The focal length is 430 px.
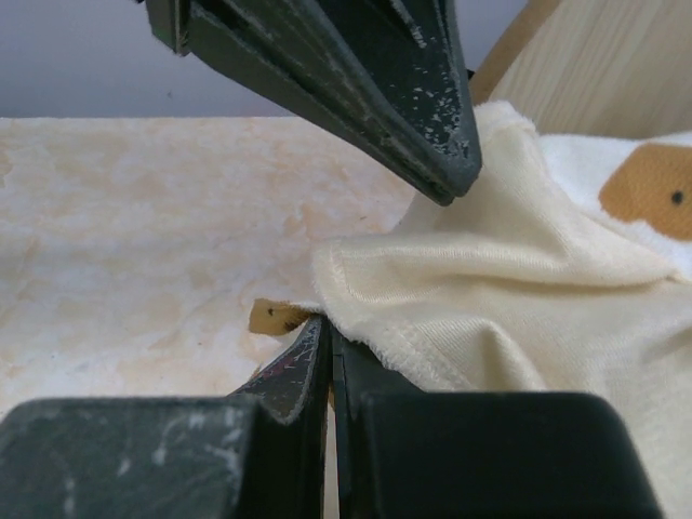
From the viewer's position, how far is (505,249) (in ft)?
0.35

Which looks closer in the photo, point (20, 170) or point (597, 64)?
point (597, 64)

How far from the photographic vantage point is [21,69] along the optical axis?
1.453 ft

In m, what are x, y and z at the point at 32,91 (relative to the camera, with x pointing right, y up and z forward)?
(-0.342, 0.188, 0.457)

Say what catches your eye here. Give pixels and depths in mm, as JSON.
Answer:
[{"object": "cream cloth hem", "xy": [434, 292], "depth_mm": 117}]

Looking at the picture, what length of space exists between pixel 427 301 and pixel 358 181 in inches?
12.60

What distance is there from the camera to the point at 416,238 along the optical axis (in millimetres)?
120

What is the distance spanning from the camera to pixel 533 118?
15.2cm

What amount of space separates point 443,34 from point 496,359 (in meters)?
0.08

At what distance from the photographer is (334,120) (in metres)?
0.10

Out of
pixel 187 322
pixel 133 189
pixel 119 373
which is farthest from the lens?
pixel 133 189

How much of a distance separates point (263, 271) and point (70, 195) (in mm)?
170

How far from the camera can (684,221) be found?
0.10m

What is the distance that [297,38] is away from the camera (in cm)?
8.4

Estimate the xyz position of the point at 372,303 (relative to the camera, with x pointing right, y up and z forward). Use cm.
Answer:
(0.7, -1.1, 11.9)

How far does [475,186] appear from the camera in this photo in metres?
0.12

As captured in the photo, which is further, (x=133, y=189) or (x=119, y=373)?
(x=133, y=189)

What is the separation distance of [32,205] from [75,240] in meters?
0.06
